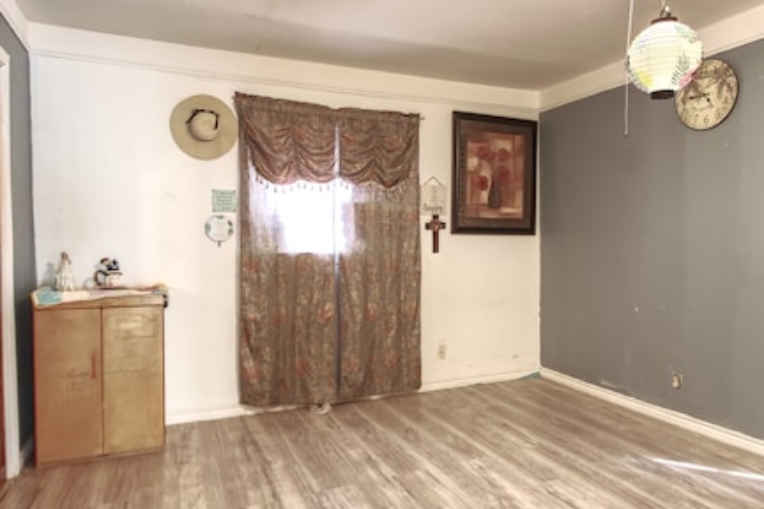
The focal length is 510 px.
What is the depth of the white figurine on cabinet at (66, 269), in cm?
288.3
